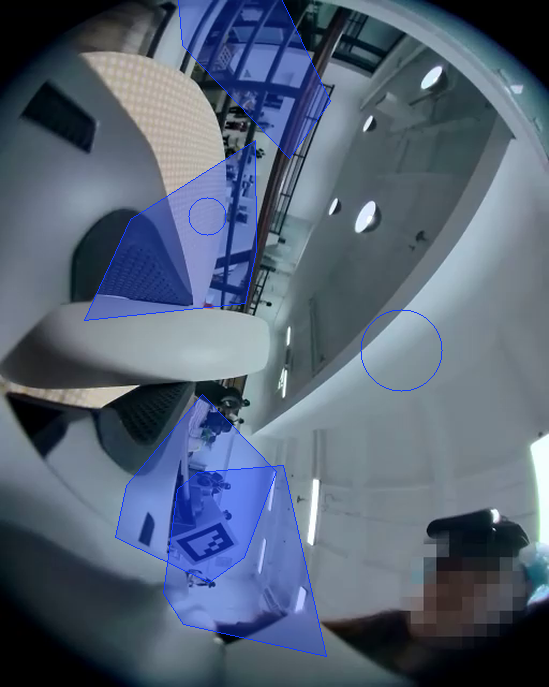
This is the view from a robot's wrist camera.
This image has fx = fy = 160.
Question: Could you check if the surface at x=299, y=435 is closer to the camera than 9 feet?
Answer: nope

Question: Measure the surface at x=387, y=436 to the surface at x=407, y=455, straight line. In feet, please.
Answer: 1.7 feet

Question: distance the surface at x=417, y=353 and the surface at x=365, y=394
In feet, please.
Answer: 3.5 feet

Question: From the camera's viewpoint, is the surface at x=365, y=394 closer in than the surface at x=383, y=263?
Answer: yep

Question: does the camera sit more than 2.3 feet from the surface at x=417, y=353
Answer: yep

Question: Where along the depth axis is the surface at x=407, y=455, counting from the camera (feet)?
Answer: 5.7 feet

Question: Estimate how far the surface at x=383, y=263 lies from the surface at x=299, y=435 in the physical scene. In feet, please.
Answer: 17.5 feet

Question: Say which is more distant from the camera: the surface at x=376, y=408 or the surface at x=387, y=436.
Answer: the surface at x=376, y=408

